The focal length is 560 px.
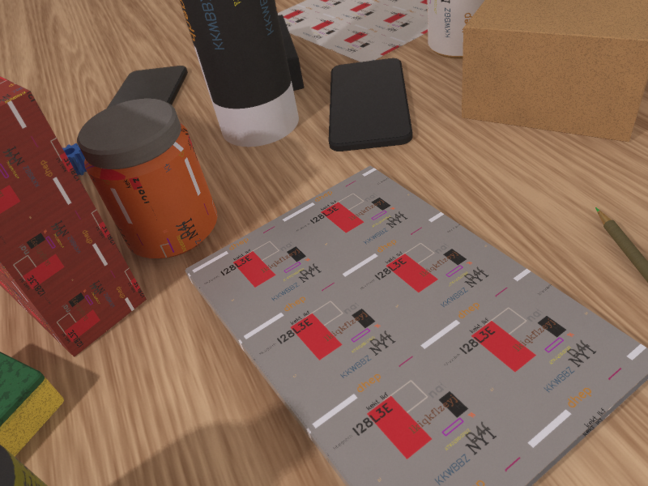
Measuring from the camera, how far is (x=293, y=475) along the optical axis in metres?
0.288

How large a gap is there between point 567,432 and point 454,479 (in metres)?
0.061

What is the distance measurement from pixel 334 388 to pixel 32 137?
0.686 feet

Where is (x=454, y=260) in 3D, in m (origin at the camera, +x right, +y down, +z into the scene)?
(0.085, 0.011, 0.367)

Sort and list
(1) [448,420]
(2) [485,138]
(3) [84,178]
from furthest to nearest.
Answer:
(3) [84,178], (2) [485,138], (1) [448,420]

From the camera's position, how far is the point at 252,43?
456 mm

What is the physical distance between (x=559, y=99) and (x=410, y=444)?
1.007 ft

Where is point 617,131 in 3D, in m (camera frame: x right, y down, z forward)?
(0.230, -0.087, 0.441)

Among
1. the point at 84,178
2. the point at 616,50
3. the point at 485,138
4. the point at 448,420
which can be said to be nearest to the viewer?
the point at 448,420

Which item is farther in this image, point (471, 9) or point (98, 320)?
point (471, 9)

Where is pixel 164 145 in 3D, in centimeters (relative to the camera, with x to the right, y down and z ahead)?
(-10.5, -6.4, 36.9)

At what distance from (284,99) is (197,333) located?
0.238 metres

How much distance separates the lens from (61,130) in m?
0.599

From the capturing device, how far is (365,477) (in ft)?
0.895

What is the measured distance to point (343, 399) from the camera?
0.305 metres

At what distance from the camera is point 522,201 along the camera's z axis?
412 millimetres

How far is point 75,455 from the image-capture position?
31.5cm

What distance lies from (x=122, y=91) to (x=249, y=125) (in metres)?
0.208

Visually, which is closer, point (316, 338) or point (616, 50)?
point (316, 338)

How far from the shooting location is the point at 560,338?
0.313 metres

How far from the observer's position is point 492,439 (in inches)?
10.90

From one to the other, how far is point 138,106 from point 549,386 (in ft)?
1.043
